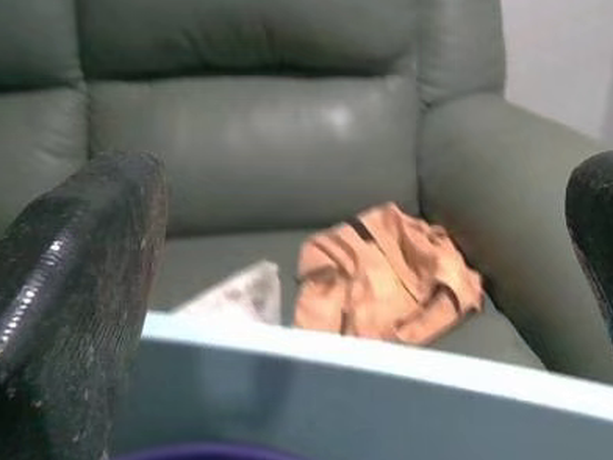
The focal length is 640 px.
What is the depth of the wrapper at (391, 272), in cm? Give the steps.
Physical span ~ 24.1 cm
Edge pixels: (299, 260), (484, 286)
Apparent span = sqrt((484 - 299)**2 + (286 - 260)**2) = 187 px
Distance from the camera = focal length * physical span / apparent span = 640 * 24.1 / 187 = 82.5 cm
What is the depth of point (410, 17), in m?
1.00
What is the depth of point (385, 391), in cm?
39.4
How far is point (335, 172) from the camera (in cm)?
95.4
